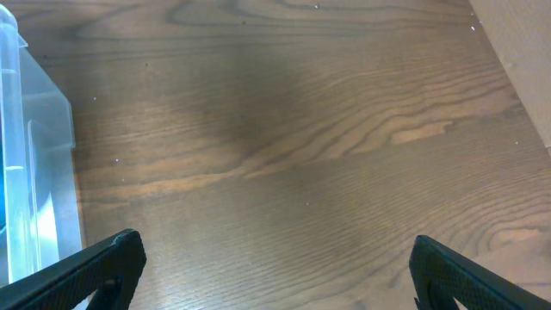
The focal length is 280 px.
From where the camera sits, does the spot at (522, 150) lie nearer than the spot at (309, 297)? No.
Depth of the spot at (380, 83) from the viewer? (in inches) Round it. About 17 inches.
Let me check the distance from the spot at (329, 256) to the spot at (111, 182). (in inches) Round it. About 11 inches.
